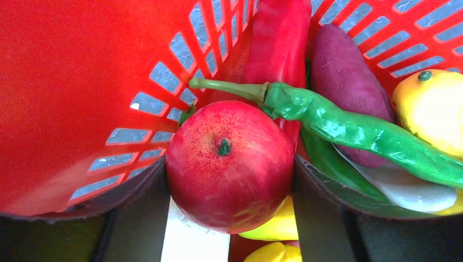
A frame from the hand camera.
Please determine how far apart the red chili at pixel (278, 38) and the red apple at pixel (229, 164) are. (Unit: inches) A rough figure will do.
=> Approximately 4 in.
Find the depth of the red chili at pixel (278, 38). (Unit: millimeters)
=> Approximately 159 mm.
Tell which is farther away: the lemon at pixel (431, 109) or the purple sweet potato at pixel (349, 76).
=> The purple sweet potato.
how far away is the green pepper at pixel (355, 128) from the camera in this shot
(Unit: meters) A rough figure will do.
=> Approximately 0.14 m.
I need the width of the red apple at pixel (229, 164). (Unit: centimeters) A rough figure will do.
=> Approximately 6 cm.
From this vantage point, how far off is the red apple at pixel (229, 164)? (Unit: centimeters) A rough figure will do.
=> Approximately 11 cm.
